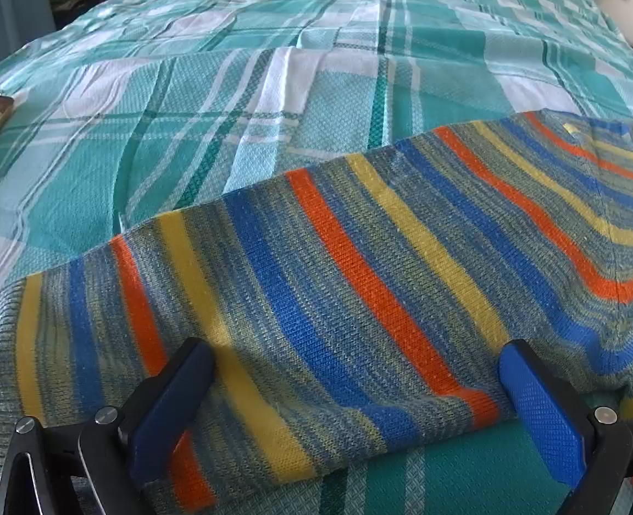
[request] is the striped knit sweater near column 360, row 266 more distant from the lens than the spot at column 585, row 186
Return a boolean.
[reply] False
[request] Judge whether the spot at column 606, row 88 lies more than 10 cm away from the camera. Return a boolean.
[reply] True
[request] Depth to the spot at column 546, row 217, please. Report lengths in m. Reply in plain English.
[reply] From the lens, the spot at column 546, row 217 is about 0.120 m away.
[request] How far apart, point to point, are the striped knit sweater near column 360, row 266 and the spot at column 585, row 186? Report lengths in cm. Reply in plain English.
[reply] The distance of the striped knit sweater near column 360, row 266 from the spot at column 585, row 186 is about 13.2 cm.
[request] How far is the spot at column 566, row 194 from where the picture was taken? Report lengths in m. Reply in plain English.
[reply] From the viewpoint of this photo, the spot at column 566, row 194 is 0.129 m away.
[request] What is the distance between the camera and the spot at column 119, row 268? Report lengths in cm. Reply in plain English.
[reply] The estimated depth of the spot at column 119, row 268 from the camera is 11.1 cm.
